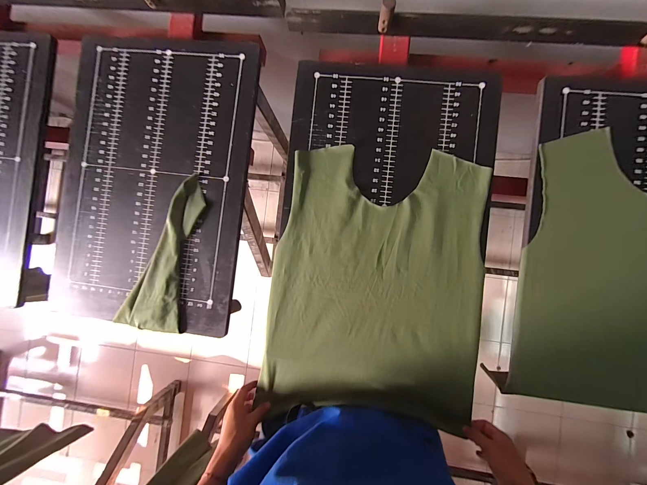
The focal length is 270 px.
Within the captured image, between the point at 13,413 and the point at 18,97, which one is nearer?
the point at 18,97

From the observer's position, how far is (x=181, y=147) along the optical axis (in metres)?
0.568

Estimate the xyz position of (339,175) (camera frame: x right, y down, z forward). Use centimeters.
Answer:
(3.2, -13.0, 53.4)

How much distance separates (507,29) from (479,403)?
61.22 inches

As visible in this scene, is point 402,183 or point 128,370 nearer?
point 402,183

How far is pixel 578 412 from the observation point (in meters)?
1.337

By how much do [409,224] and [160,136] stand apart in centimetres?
54.4

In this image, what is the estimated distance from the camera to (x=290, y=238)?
54.3 cm

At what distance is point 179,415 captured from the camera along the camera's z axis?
1.508m

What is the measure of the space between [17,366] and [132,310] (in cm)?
215.2

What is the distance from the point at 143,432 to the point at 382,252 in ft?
6.207

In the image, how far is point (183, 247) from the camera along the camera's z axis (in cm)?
55.6

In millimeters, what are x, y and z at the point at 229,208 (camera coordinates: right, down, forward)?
(-188, -67, 551)

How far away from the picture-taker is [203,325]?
0.548 metres

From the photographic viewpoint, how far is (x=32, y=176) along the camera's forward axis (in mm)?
611

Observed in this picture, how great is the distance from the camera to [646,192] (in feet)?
1.641

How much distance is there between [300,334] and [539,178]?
546 mm

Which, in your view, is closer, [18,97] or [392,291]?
[392,291]

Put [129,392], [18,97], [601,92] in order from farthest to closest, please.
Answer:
1. [129,392]
2. [18,97]
3. [601,92]

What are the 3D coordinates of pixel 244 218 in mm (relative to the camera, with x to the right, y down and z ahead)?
(-250, -76, 864)

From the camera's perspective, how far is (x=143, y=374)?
1.558 m

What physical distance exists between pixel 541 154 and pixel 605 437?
5.628 feet

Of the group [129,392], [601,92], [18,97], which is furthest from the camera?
[129,392]
